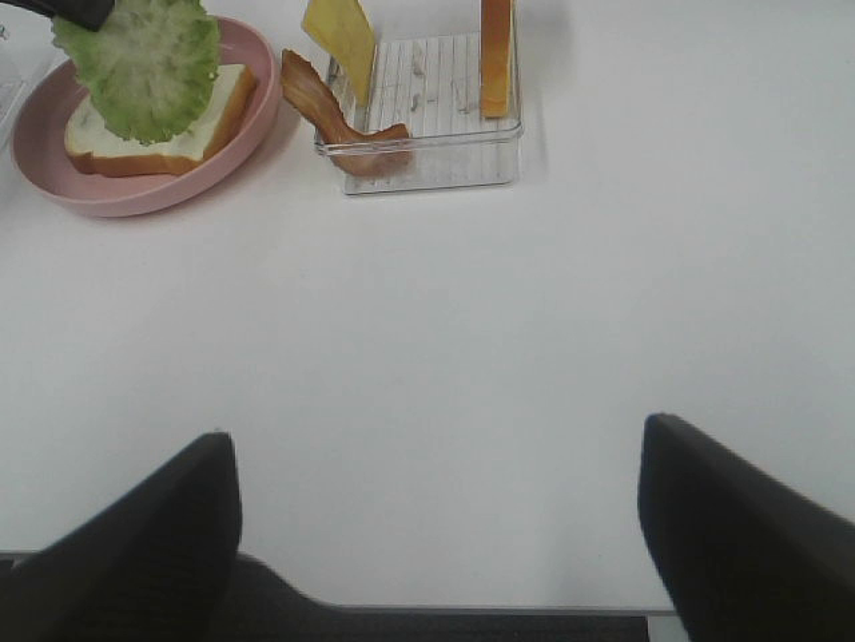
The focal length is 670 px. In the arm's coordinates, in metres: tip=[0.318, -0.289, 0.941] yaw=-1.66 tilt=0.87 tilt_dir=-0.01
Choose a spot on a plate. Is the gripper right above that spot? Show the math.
Plate: pixel (94, 194)
Going straight down, the gripper lands at: (455, 588)
Gap right in the picture ≈ -0.254 m
Gap up in the picture ≈ 0.267 m
Picture right, in the arm's axes = (cos(yaw), sin(yaw)) = (cos(-1.66), sin(-1.66)) = (-0.089, -0.996)
Picture up, in the arm's axes = (-sin(yaw), cos(yaw)) = (0.996, -0.089)
Move = gap right * picture right + gap up * picture up = -0.254 * (-0.089, -0.996) + 0.267 * (0.996, -0.089) = (0.289, 0.229) m
New position = tip + move = (0.318, -0.289) + (0.289, 0.229) = (0.607, -0.060) m
Distance to move = sqrt(0.289^2 + 0.229^2) = 0.369 m
Lined up (within 0.02 m)? 0.369 >= 0.02, so no
